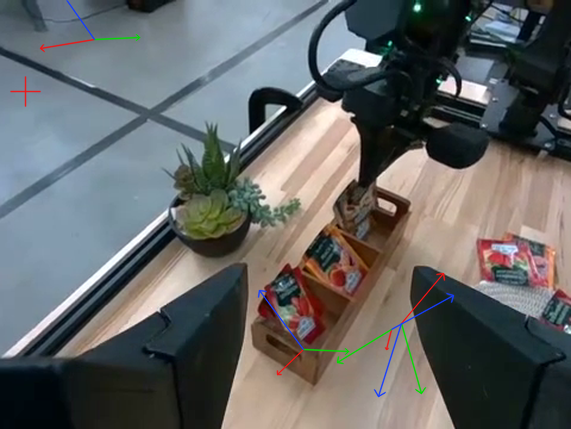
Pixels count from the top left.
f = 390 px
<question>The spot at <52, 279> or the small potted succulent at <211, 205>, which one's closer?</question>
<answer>That would be the small potted succulent at <211, 205>.</answer>
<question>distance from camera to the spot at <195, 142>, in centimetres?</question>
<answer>Approximately 204.6 cm.</answer>
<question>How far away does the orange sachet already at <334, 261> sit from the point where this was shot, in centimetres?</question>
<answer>44.4 cm or so.</answer>
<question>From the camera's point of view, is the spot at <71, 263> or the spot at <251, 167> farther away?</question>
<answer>My answer is the spot at <71, 263>.</answer>
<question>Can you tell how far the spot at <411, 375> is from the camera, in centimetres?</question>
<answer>The camera is 39.5 cm from the spot at <411, 375>.</answer>
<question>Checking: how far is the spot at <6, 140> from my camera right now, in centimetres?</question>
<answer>The spot at <6, 140> sits about 202.7 cm away.</answer>
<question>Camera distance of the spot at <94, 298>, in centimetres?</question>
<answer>I'd estimate 44.0 cm.</answer>
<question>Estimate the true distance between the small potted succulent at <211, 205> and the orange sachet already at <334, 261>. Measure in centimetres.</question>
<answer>Looks like 15.6 cm.</answer>
